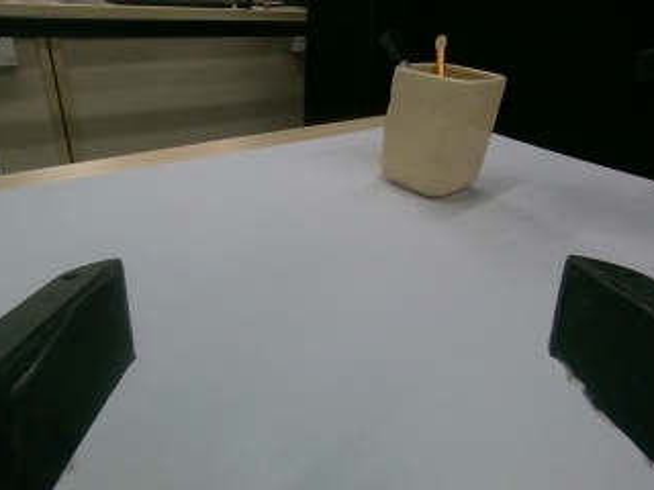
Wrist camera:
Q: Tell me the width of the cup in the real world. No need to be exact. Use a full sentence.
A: The real width of the cup is roughly 95 millimetres.
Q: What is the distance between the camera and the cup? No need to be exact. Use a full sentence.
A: From the viewpoint of this photo, the cup is 389 millimetres away.
